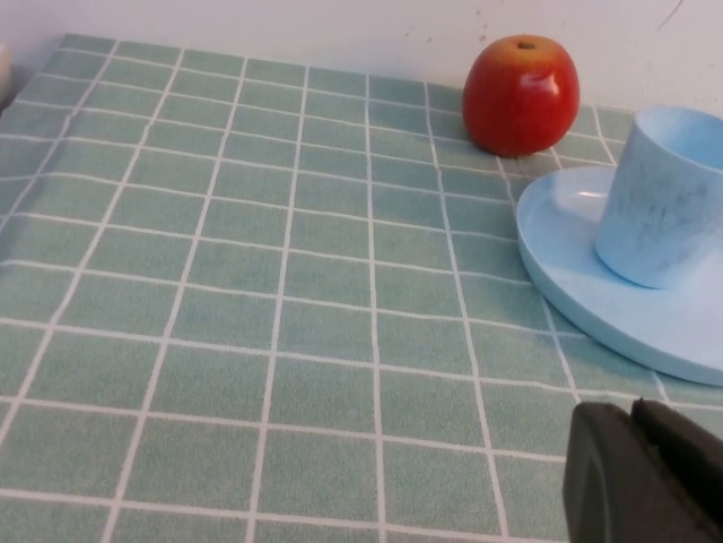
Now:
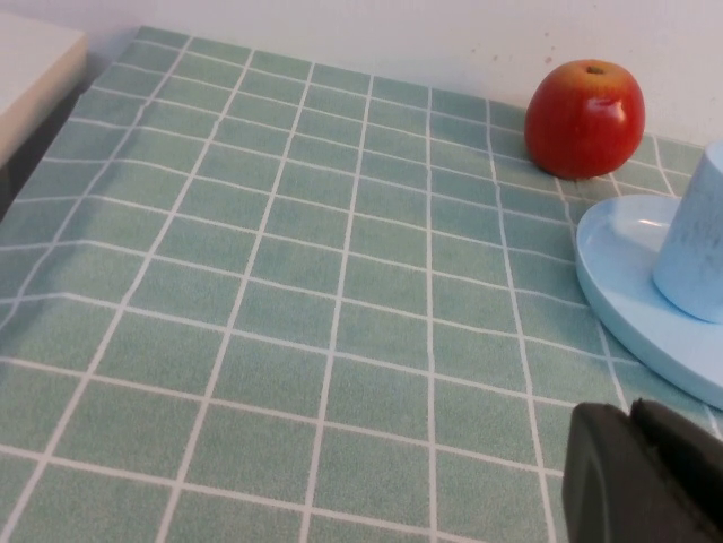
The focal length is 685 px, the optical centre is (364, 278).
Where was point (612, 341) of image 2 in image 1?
[557, 315]
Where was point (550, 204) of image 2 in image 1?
[492, 183]
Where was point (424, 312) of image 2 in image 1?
[367, 304]
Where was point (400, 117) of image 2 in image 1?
[338, 107]
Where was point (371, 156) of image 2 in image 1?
[309, 149]
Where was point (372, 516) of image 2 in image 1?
[319, 515]
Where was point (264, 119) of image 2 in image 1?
[197, 119]
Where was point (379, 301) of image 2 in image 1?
[320, 296]
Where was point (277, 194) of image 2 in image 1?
[213, 195]
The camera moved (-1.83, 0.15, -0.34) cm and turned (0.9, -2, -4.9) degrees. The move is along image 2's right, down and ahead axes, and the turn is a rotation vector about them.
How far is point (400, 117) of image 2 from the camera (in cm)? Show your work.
Same point in image 1: (338, 107)
Lens distortion: small
Without the rotation = (338, 107) rotated by (-0.9, 2, 4.9) degrees = (376, 118)
Shift in x = 376 − 400 = -24 px
Pixels from centre = 376 − 364 = 12 px
Depth = (focal length × move right − pixels from centre × move ahead) ÷ shift = (685 × (-1.83) − 12 × (-0.34)) ÷ (-24) = (-1253.55 − (-4.08)) ÷ (-24) = -1249.47 ÷ (-24) = 52.1 cm
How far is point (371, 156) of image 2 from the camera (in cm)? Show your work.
Same point in image 1: (309, 149)
Lens distortion: small
Without the rotation = (309, 149) rotated by (-0.9, 2, 4.9) degrees = (344, 157)
Shift in x = 344 − 371 = -27 px
Pixels from centre = 344 − 364 = -20 px
Depth = (focal length × move right − pixels from centre × move ahead) ÷ shift = (685 × (-1.83) − (-20) × (-0.34)) ÷ (-27) = (-1253.55 − 6.8) ÷ (-27) = -1260.35 ÷ (-27) = 46.7 cm
